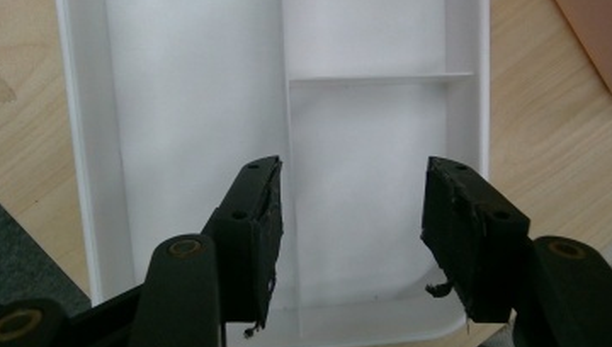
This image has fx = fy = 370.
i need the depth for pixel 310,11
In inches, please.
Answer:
6 inches
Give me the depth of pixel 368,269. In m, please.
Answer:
0.17 meters
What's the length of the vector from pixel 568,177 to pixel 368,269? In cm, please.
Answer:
11 centimeters
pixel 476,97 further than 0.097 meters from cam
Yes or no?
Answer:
Yes
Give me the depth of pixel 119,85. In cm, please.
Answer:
16 centimeters
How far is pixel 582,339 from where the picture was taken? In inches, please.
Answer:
2 inches
